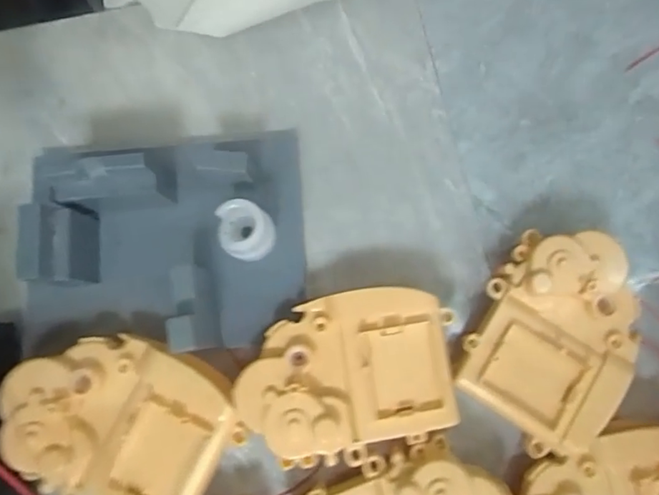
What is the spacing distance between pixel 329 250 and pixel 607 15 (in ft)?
0.70

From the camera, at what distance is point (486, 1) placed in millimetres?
295

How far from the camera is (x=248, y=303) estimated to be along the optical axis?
27.2 centimetres

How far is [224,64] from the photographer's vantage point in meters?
0.30

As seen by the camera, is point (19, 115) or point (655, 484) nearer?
point (655, 484)

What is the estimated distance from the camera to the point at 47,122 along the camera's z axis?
0.30 m

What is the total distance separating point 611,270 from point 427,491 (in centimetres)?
12.9

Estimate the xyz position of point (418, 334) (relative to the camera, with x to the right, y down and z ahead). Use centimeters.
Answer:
(4.2, 4.0, 24.2)

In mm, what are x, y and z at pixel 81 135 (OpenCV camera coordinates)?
(-135, -62, 299)

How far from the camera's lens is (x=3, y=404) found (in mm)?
250

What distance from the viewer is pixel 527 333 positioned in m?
0.24

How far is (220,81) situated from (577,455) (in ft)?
0.88

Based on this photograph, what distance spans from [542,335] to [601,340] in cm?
2.9

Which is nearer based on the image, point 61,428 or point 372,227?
point 61,428

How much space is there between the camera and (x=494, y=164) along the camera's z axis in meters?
0.28

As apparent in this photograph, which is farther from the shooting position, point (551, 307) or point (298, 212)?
point (298, 212)

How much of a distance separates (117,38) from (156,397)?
201 mm

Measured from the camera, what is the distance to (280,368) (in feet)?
0.80

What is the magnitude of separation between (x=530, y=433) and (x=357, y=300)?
10.1 cm

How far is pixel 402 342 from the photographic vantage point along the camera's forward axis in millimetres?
243

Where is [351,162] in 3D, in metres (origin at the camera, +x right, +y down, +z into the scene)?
(0.013, -0.048, 0.289)
